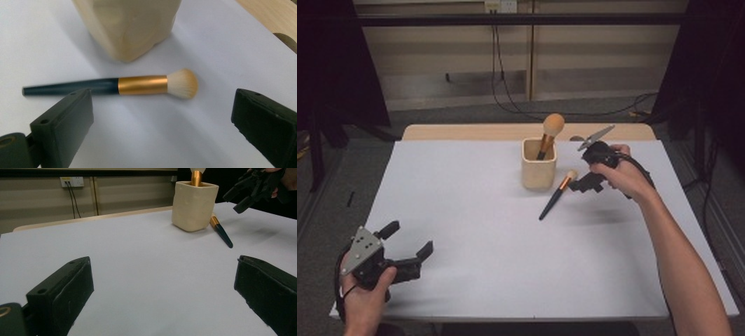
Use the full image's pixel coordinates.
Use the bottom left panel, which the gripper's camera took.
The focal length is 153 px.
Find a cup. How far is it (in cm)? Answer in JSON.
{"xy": [194, 201], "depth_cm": 33.9}
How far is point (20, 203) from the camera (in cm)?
113.6
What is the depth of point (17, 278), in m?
0.221
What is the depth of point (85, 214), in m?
1.444
